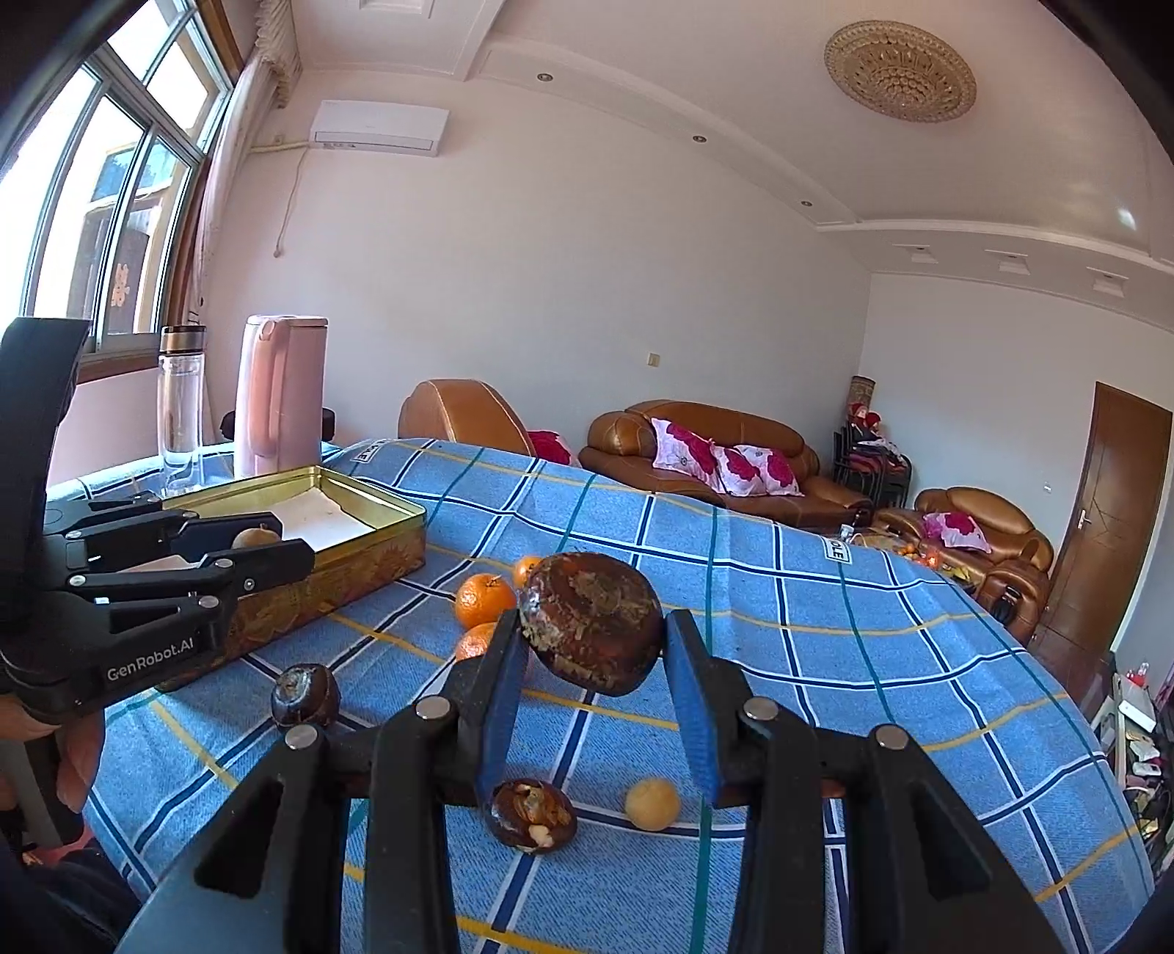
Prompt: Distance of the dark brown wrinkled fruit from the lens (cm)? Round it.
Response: around 11 cm

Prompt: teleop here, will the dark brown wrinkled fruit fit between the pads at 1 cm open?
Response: no

